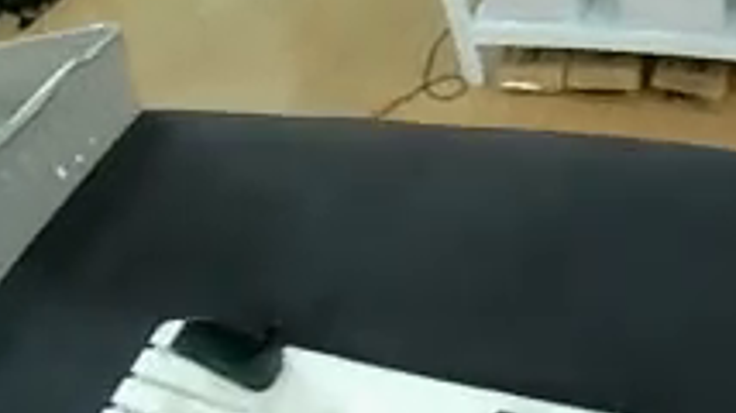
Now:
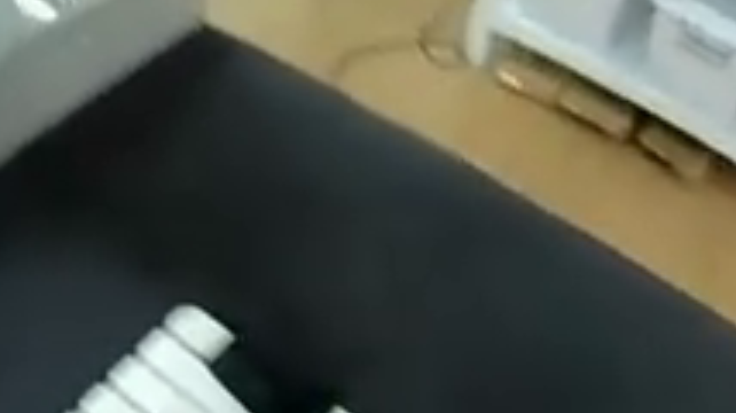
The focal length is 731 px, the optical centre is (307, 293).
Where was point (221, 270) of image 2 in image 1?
[195, 282]
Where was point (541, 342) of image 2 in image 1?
[494, 227]
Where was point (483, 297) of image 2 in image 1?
[428, 213]
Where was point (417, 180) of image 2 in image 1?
[349, 147]
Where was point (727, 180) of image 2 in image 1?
out of view
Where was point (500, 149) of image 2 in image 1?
hidden
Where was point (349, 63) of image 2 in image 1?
hidden
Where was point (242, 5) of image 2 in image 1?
hidden
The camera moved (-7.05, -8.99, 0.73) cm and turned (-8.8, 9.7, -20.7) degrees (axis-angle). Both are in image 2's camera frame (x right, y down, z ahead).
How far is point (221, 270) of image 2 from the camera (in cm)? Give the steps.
Same point in image 1: (195, 282)
Lens distortion: small
Without the rotation = (195, 282) rotated by (8.8, -9.7, 20.7) degrees = (96, 103)
Parallax in y = 103 - 270 = -167 px
Pixels from centre = 103 - 293 = -190 px
Depth = (focal length · move down - pixels from centre · move ahead) / parallax = (731 · (-8.99) - (-190) · 0.73) / (-167) = (-6571.69 - (-138.7)) / (-167) = -6432.99 / (-167) = 38.5 cm
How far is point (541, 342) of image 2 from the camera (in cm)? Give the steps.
Same point in image 1: (494, 227)
Lens distortion: too large to triangulate
Estimated depth ≈ 36.4 cm
